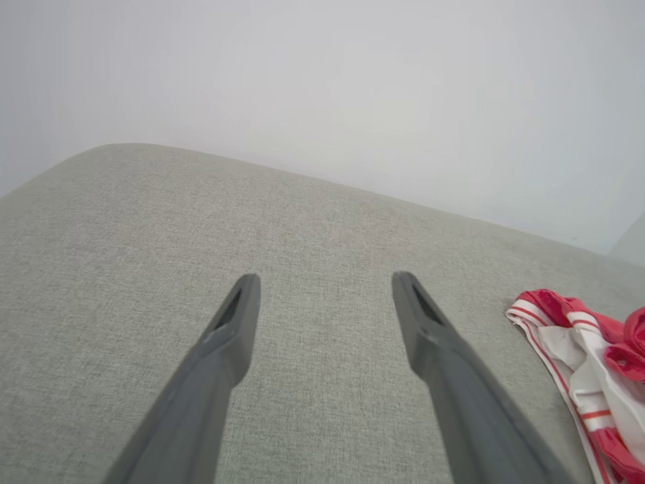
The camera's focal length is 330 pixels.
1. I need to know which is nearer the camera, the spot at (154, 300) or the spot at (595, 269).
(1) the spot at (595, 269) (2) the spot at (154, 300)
(2)
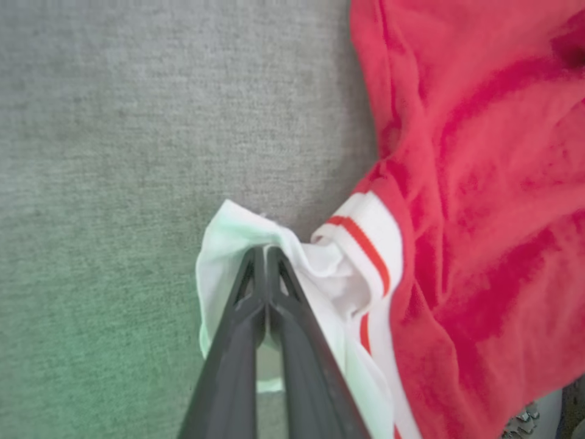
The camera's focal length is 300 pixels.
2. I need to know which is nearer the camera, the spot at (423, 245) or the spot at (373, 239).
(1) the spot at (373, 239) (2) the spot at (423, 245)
(1)
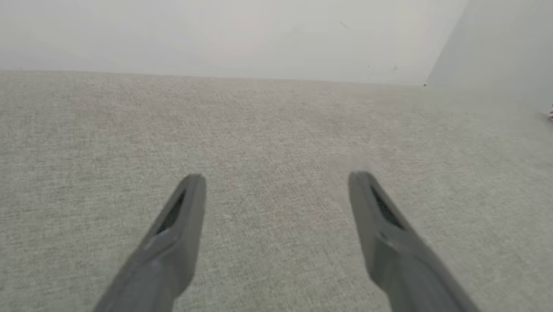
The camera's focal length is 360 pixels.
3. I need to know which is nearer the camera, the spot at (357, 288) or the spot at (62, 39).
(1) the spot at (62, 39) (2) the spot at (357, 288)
(2)
